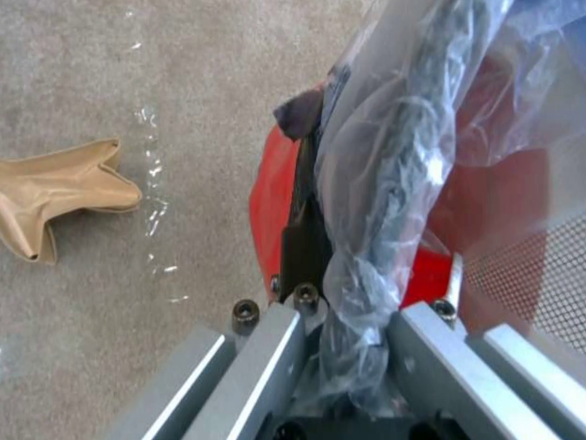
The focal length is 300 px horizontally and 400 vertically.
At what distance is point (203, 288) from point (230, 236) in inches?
2.57

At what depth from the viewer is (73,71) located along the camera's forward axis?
37.6 centimetres

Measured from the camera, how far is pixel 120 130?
0.389 metres

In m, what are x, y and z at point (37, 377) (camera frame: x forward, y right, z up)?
(0.306, -0.260, -0.120)

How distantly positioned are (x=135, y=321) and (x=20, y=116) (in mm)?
219

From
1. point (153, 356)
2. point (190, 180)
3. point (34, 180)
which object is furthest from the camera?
point (190, 180)

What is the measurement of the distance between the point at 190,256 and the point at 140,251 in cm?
6.0

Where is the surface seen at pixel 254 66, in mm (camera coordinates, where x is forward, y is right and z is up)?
(499, -64, 189)

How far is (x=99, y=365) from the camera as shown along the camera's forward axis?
33.3 centimetres

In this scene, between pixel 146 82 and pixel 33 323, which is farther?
pixel 146 82

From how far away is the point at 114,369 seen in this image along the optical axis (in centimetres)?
33.9

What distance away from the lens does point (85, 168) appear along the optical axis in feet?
1.037

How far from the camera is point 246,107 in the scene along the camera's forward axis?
47.8 centimetres

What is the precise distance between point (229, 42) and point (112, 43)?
167mm

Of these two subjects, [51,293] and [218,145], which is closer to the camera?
[51,293]

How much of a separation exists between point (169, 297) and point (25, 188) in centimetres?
16.7

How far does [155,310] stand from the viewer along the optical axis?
369 millimetres

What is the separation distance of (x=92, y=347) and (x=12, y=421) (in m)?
0.075

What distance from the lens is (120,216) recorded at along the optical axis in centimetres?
37.2

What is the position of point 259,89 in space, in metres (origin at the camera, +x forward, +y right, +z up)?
(0.495, -0.055, 0.159)

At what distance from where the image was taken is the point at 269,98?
50.1cm

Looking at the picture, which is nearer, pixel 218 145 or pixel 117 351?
pixel 117 351

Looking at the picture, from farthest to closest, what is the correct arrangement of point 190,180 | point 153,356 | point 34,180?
point 190,180 → point 153,356 → point 34,180
